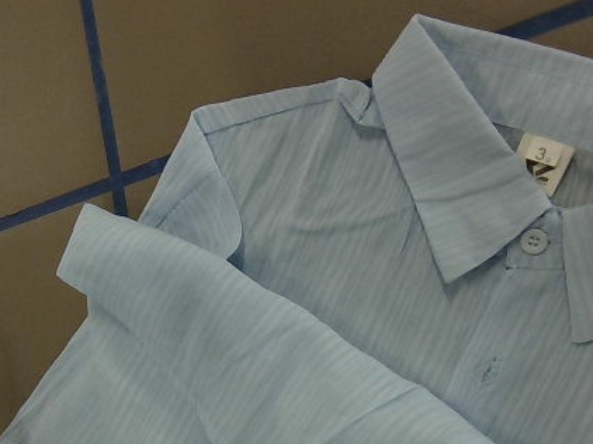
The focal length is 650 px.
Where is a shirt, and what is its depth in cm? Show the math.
Pixel: (382, 204)
Edge pixels: (418, 382), (512, 39)
Span in the image = sqrt((512 - 418)^2 + (382 - 39)^2) = 356 px
Physical span: about 17.8 cm
Depth = focal length * physical span / span in the image = 650 * 17.8 / 356 = 32.5 cm
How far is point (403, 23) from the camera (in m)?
0.35
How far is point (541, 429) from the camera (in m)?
0.31
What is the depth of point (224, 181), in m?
0.39
